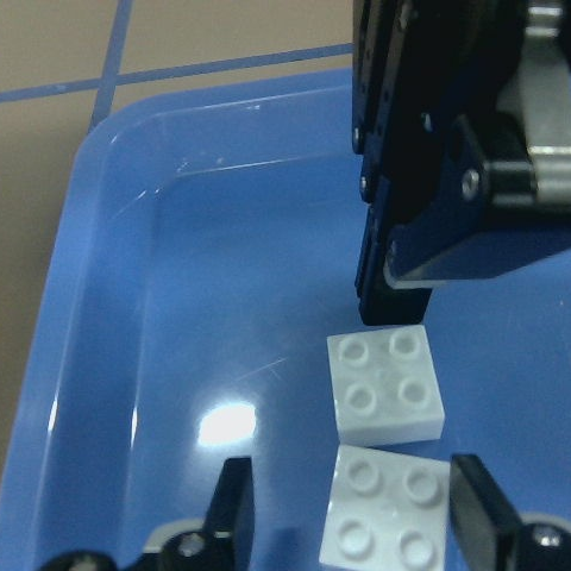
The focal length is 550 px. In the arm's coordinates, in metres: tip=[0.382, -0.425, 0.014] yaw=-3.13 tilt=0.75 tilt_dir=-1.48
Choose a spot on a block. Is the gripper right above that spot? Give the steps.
Block: pixel (390, 499)
Spot straight below the gripper: (350, 484)
Gap right in the image ≈ 0.011 m
Gap up in the image ≈ -0.006 m
Image right, in the arm's axes = (cos(yaw), sin(yaw)) = (cos(-3.13), sin(-3.13)) = (-1.000, -0.012)
Image up, in the arm's axes = (-sin(yaw), cos(yaw)) = (0.012, -1.000)
Move = gap right × image right + gap up × image up = 0.011 × (-1.000, -0.012) + (-0.006) × (0.012, -1.000) = (-0.011, 0.006) m
Target = tip + move = (0.382, -0.425) + (-0.011, 0.006) = (0.371, -0.419) m
Length of the move = √((-0.011)² + 0.006²) = 0.013 m
Lined up (within 0.02 m)? 0.013 < 0.02, so yes
